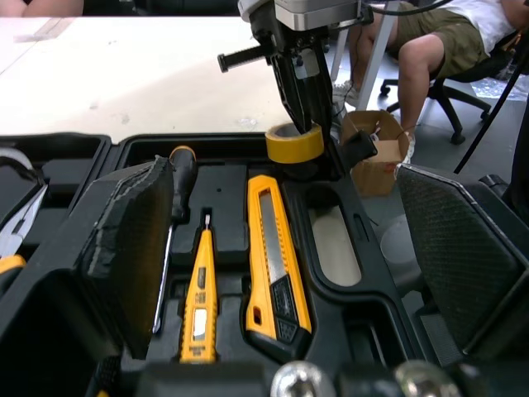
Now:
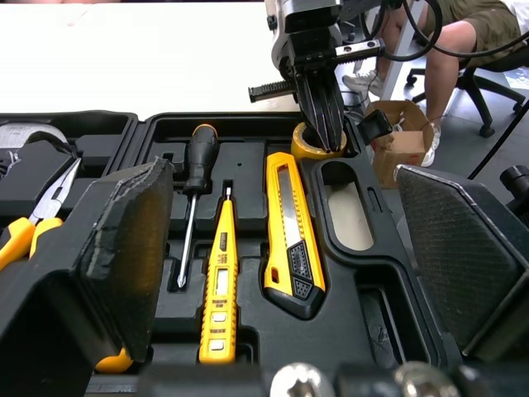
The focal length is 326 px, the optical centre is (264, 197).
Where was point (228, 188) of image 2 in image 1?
[207, 215]
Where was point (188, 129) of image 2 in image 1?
[165, 152]
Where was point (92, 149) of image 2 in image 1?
[60, 175]
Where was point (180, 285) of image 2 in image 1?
[154, 330]
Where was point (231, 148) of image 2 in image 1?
[210, 172]
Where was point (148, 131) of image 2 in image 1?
[122, 155]
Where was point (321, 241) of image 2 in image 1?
[306, 275]
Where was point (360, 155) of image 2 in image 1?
[345, 179]
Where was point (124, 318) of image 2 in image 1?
on the gripper
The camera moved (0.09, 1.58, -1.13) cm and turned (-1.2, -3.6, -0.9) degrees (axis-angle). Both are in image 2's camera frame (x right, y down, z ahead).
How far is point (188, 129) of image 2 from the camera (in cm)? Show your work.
Match in image 1: (165, 152)
Lens distortion: small
With the camera's turn undone = (165, 152) rotated by (1.2, 3.6, 0.9) degrees = (187, 144)
Disparity in y = 144 - 129 = 15 px
Pixels from centre = 144 - 197 = -53 px
Depth = (focal length × move down - pixels from centre × move ahead) / disparity = (326 × 1.58 - (-53) × (-1.13)) / 15 = (515.08 - 59.89) / 15 = 455.19 / 15 = 30.3 cm
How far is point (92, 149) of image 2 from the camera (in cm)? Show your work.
Match in image 1: (60, 175)
Lens distortion: small
With the camera's turn undone = (60, 175) rotated by (1.2, 3.6, 0.9) degrees = (88, 166)
Disparity in y = 166 - 149 = 17 px
Pixels from centre = 166 - 197 = -31 px
Depth = (focal length × move down - pixels from centre × move ahead) / disparity = (326 × 1.58 - (-31) × (-1.13)) / 17 = (515.08 - 35.03) / 17 = 480.05 / 17 = 28.2 cm
